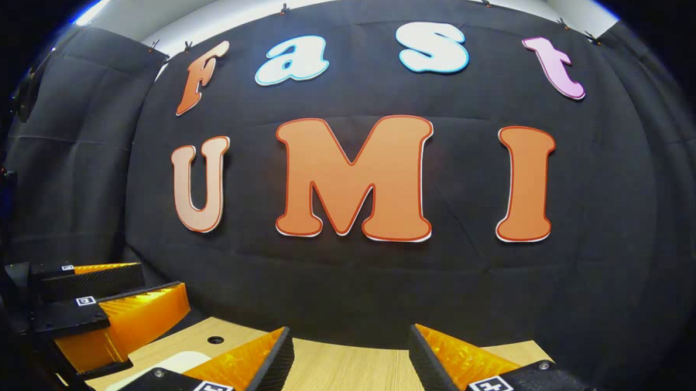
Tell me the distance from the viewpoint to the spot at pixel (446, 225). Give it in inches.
Approximately 19.9 in.
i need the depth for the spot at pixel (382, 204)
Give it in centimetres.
Somewhere near 53.0 cm.
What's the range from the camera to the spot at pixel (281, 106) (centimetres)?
61.4 cm or so.
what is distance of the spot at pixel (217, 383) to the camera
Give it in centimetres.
It's about 6.3 cm away.
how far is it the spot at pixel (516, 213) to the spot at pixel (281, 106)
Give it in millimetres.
Somewhere around 655 mm.
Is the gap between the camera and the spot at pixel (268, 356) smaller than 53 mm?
Nope
